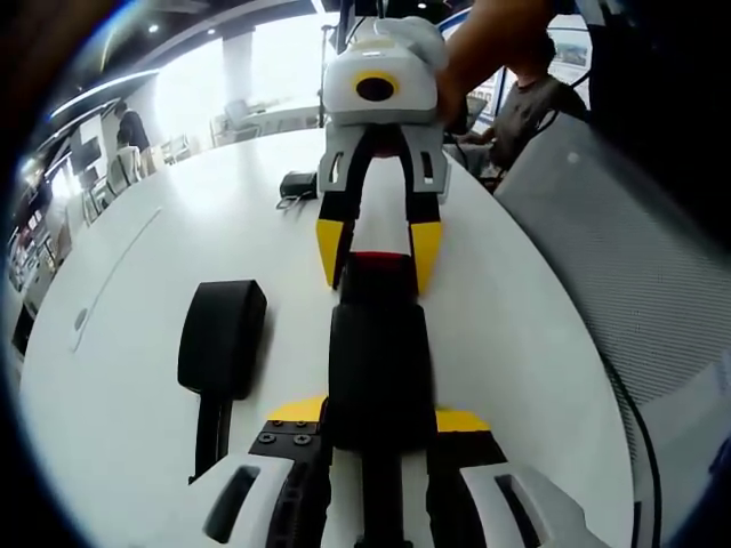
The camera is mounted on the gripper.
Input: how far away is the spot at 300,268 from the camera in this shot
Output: 18.8 centimetres.
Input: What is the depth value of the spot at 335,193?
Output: 16.4 centimetres.
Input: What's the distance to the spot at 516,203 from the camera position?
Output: 27.3 centimetres.
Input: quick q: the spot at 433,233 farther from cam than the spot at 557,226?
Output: No.
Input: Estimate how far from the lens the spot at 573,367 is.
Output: 13.7 centimetres.
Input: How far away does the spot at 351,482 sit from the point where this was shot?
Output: 9.3 centimetres.
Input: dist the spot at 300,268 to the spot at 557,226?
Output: 27.1 centimetres.
